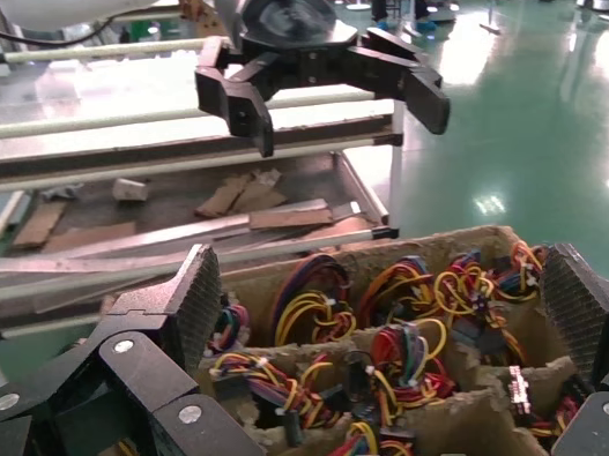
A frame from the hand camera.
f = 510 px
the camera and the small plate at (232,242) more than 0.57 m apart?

no small plate in this image

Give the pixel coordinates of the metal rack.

(142,167)

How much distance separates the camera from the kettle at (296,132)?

no kettle visible

